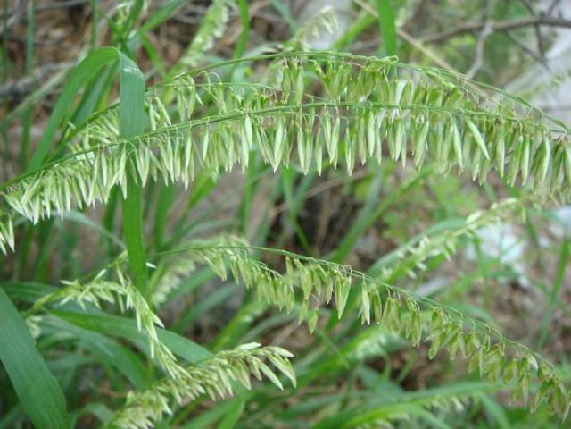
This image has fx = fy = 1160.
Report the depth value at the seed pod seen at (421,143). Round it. 29 cm
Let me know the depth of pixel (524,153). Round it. 28 cm
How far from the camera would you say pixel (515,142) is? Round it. 28 cm
